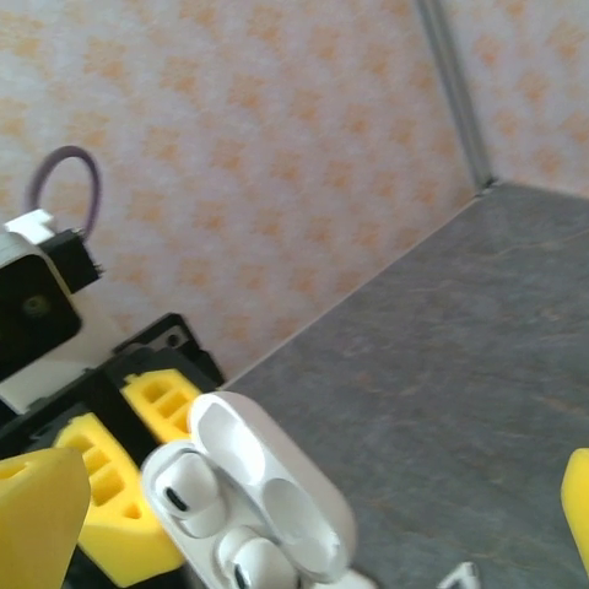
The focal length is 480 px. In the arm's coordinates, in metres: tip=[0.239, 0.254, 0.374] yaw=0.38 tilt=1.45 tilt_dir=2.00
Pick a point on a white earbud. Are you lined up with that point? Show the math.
White earbud: pixel (187, 485)
Spot straight below the gripper: below the picture
Offset right in the picture ≈ -0.046 m
Offset up in the picture ≈ 0.019 m
Picture right, in the arm's axes = (cos(yaw), sin(yaw)) = (cos(0.38), sin(0.38)) = (0.929, 0.371)
Picture up, in the arm's axes = (-sin(yaw), cos(yaw)) = (-0.371, 0.929)
Move = offset right × picture right + offset up × picture up = -0.046 × (0.929, 0.371) + 0.019 × (-0.371, 0.929) = (-0.050, 0.001) m
New position = tip + move = (0.239, 0.254) + (-0.050, 0.001) = (0.189, 0.255) m
Length of the move = √((-0.050)² + 0.001²) = 0.050 m
Lined up (within 0.02 m)? 0.050 ≥ 0.02, so no
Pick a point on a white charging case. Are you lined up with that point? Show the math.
White charging case: pixel (276, 493)
Spot straight below the gripper: below the picture
Offset right in the picture ≈ -0.027 m
Offset up in the picture ≈ 0.017 m
Picture right, in the arm's axes = (cos(yaw), sin(yaw)) = (cos(0.38), sin(0.38)) = (0.929, 0.371)
Picture up, in the arm's axes = (-sin(yaw), cos(yaw)) = (-0.371, 0.929)
Move = offset right × picture right + offset up × picture up = -0.027 × (0.929, 0.371) + 0.017 × (-0.371, 0.929) = (-0.031, 0.006) m
New position = tip + move = (0.239, 0.254) + (-0.031, 0.006) = (0.208, 0.260) m
Length of the move = √((-0.031)² + 0.006²) = 0.032 m
Lined up (within 0.02 m)? 0.032 ≥ 0.02, so no
